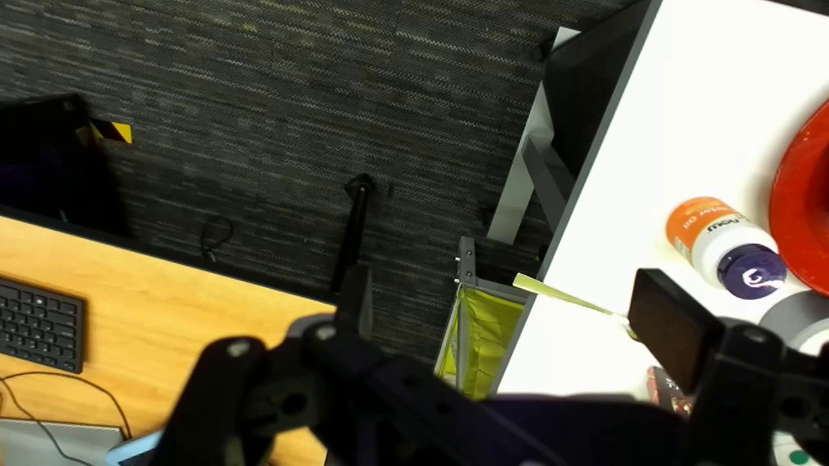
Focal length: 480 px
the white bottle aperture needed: 2.5in
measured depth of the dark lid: 16.1in
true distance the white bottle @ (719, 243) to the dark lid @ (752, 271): 1.3in
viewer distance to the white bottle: 16.6in
